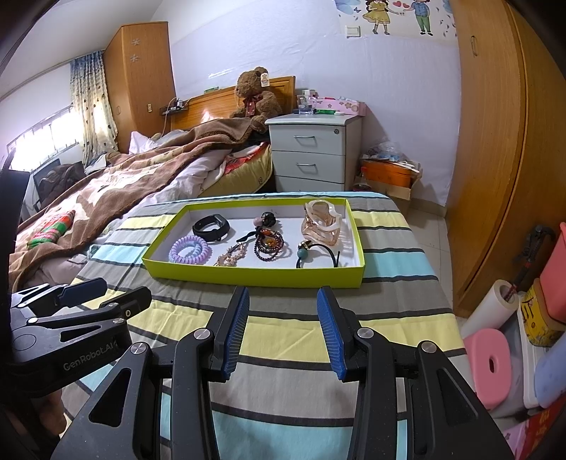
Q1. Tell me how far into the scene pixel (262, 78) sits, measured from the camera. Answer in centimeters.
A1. Approximately 101.0 centimeters.

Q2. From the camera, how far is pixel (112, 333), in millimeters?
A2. 79 millimeters or so.

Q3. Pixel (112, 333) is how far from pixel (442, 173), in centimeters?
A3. About 152.3 centimeters apart.

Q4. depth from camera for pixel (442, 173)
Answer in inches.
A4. Estimated at 41.0 inches.

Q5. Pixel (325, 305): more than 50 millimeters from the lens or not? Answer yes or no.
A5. yes

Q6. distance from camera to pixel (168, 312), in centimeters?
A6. 21.9 centimeters.

